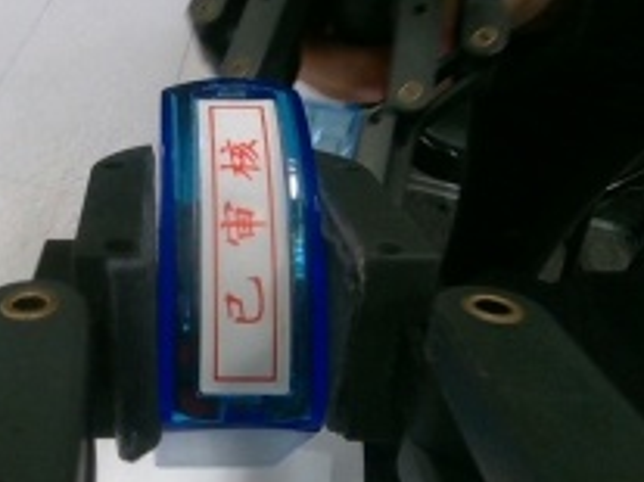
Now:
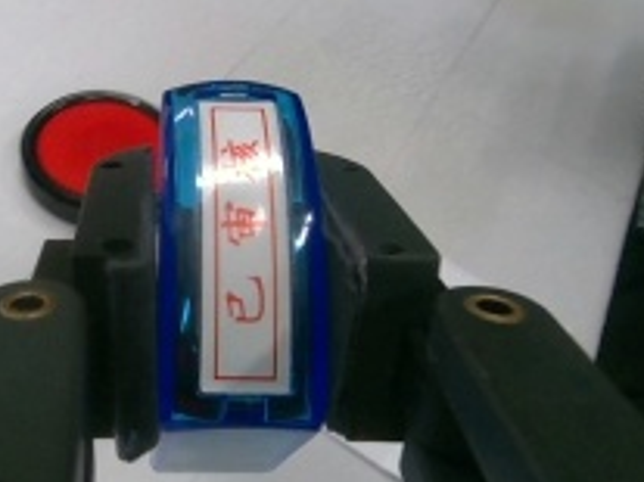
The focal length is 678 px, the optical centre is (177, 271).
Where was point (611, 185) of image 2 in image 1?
hidden
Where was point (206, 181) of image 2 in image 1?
moved
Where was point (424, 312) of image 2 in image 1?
on the gripper
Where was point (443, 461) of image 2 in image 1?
on the gripper
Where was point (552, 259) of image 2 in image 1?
hidden
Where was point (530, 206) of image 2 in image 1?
hidden
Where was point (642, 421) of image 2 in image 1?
on the gripper
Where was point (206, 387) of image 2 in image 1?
moved
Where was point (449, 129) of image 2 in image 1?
hidden
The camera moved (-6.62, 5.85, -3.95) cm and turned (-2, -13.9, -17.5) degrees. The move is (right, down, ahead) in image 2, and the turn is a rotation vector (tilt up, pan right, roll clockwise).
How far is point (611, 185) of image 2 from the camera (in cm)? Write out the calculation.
Match in image 1: hidden, so can't triangulate
Estimated depth ~ 33.1 cm
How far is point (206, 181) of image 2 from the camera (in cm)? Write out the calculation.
Match in image 1: it moved, so can't triangulate
Estimated depth ~ 9.7 cm
